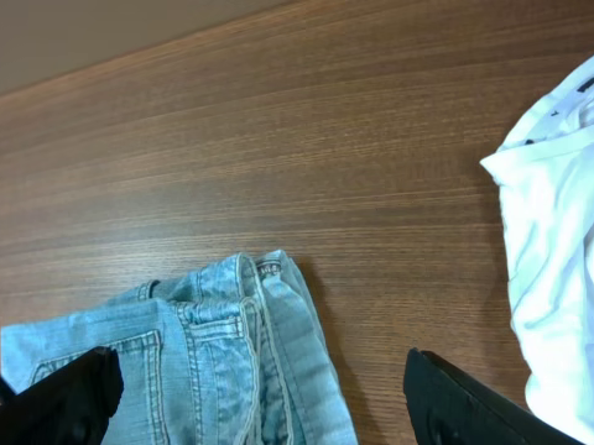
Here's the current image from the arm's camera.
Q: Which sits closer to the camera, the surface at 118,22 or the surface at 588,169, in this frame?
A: The surface at 588,169.
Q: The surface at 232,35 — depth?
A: 402 mm.
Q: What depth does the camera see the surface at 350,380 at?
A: 271 mm.
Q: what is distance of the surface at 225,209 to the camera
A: 343 mm.
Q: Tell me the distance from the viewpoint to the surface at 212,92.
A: 387 mm.
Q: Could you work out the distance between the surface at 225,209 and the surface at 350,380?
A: 168 mm.
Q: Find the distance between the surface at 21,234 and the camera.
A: 420 mm.
